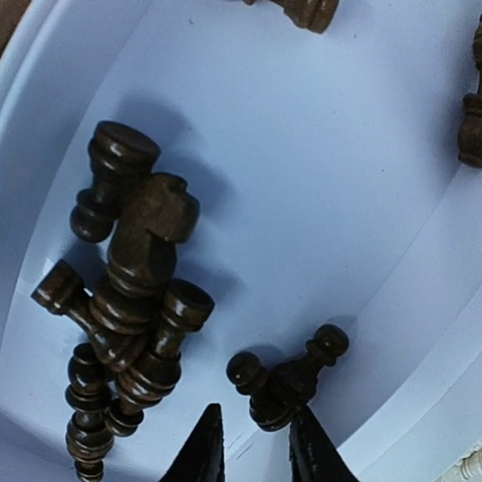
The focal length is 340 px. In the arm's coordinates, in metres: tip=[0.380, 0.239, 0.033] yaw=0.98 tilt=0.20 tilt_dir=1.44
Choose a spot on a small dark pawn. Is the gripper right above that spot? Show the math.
Small dark pawn: at (248, 374)
Where the gripper would land: (252, 401)
Gap right in the picture ≈ -0.001 m
Gap up in the picture ≈ 0.010 m
Picture right, in the arm's axes = (cos(yaw), sin(yaw)) = (cos(0.98), sin(0.98)) = (0.557, 0.830)
Picture up, in the arm's axes = (-sin(yaw), cos(yaw)) = (-0.830, 0.557)
Move = gap right · picture right + gap up · picture up = -0.001 · (0.557, 0.830) + 0.010 · (-0.830, 0.557) = (-0.009, 0.005) m
Goal = tip + move = (0.380, 0.239) + (-0.009, 0.005) = (0.371, 0.244) m
Distance to move = √((-0.009)² + 0.005²) = 0.010 m
Lined up (within 0.02 m)? 0.010 < 0.02, so yes
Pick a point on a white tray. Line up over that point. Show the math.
White tray: at (310, 141)
Where the gripper would land: (252, 401)
Gap right in the picture ≈ 0.017 m
Gap up in the picture ≈ 0.077 m
Picture right, in the arm's axes = (cos(yaw), sin(yaw)) = (cos(0.98), sin(0.98)) = (0.557, 0.830)
Picture up, in the arm's axes = (-sin(yaw), cos(yaw)) = (-0.830, 0.557)
Move = gap right · picture right + gap up · picture up = 0.017 · (0.557, 0.830) + 0.077 · (-0.830, 0.557) = (-0.054, 0.057) m
Goal = tip + move = (0.380, 0.239) + (-0.054, 0.057) = (0.326, 0.296) m
Distance to move = √((-0.054)² + 0.057²) = 0.079 m
Already lined up (within 0.02 m)? 0.079 ≥ 0.02, so no
